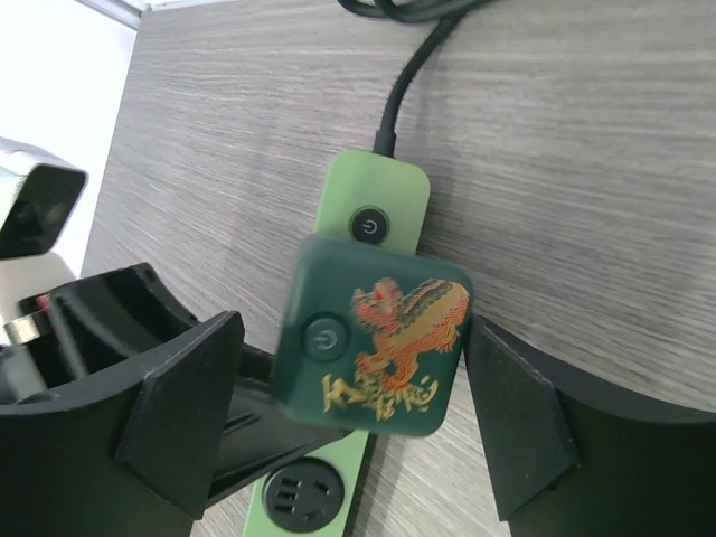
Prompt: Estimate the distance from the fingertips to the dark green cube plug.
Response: 2.0 centimeters

